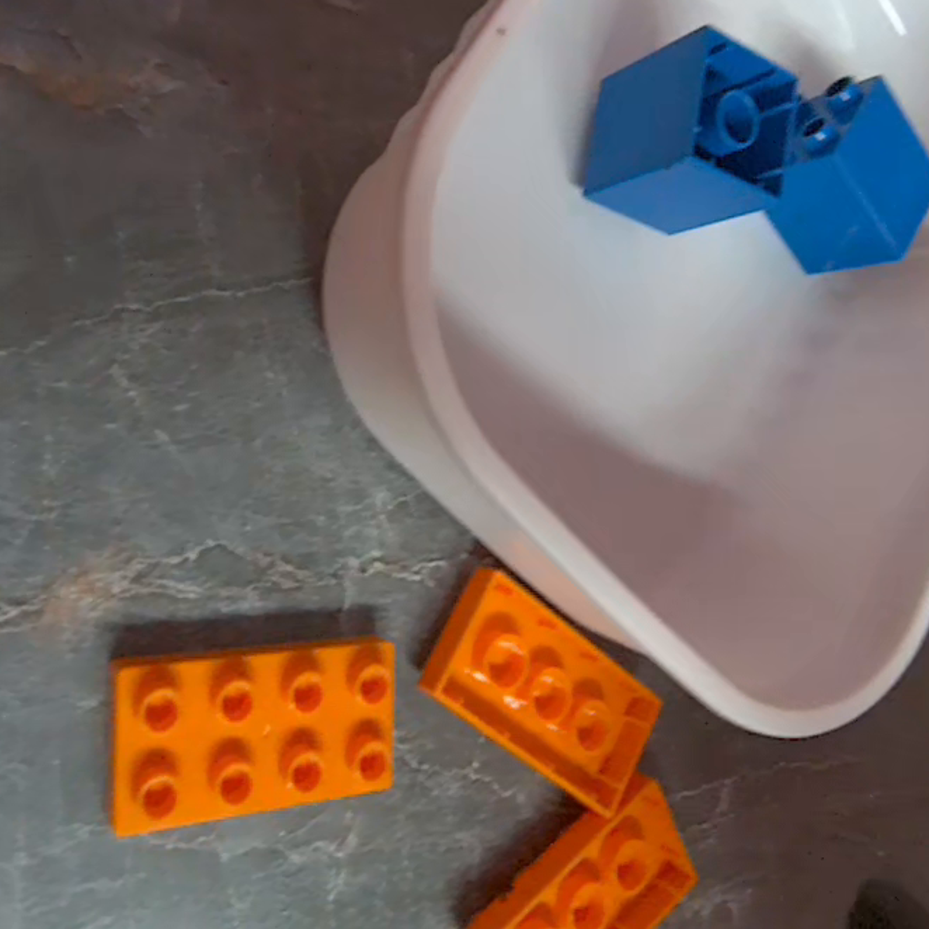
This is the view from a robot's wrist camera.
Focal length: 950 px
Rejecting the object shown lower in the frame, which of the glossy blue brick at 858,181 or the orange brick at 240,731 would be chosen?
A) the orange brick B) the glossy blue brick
B) the glossy blue brick
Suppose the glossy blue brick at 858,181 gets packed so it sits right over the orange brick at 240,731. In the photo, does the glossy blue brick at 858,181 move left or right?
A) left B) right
A) left
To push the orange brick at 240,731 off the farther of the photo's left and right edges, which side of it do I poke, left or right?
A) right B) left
B) left
